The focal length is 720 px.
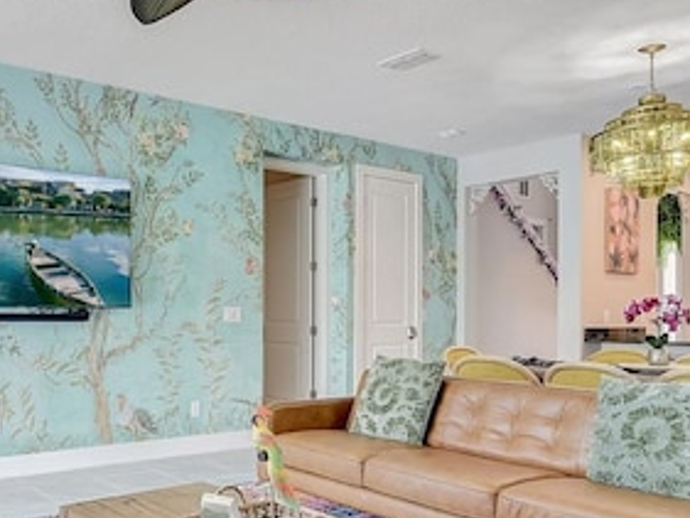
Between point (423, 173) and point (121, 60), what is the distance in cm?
365

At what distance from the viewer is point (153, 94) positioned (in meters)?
5.06

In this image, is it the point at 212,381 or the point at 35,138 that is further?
the point at 212,381

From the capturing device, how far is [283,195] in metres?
6.90

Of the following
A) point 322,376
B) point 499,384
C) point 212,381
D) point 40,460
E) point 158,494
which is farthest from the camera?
point 322,376

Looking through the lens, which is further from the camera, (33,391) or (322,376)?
(322,376)

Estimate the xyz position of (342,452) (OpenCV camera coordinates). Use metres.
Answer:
(-0.03, 0.90, 3.34)

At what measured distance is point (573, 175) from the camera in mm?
6735

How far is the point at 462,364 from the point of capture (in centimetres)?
438

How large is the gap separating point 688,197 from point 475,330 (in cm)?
265

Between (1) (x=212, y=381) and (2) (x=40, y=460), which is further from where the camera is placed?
(1) (x=212, y=381)

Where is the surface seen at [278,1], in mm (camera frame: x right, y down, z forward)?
(-349, -1249, 3629)

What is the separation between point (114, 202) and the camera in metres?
4.69

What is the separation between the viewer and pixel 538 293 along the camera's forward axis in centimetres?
870

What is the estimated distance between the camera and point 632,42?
176 inches

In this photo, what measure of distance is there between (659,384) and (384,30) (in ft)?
7.41

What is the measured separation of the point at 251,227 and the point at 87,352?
1.70m

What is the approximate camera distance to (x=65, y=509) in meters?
2.29

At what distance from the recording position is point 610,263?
23.6 feet

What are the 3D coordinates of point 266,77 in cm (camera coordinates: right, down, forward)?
(-54, -118, 482)

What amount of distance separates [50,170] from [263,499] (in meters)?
3.11

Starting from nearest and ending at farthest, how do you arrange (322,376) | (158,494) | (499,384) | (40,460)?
1. (158,494)
2. (499,384)
3. (40,460)
4. (322,376)

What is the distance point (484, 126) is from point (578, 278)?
5.06 feet
